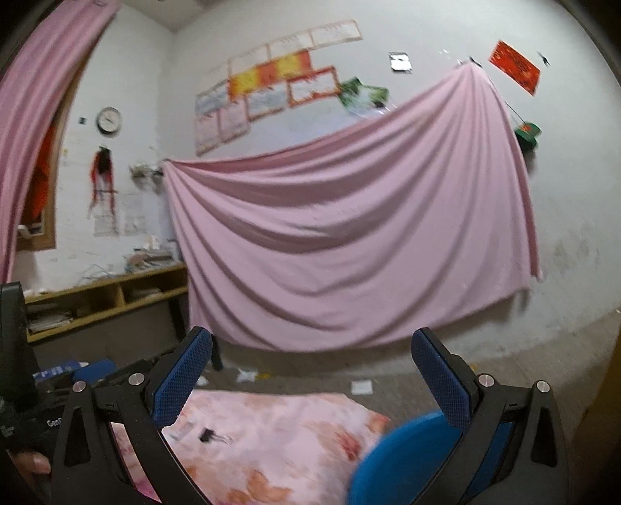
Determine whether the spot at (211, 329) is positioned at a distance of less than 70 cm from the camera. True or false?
false

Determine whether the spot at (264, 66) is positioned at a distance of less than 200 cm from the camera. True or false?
true

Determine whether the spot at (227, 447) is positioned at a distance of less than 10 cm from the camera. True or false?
false

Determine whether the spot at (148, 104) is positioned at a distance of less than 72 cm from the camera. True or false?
false

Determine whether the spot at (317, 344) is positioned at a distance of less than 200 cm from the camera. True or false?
true

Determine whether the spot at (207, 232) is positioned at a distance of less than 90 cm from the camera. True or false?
false

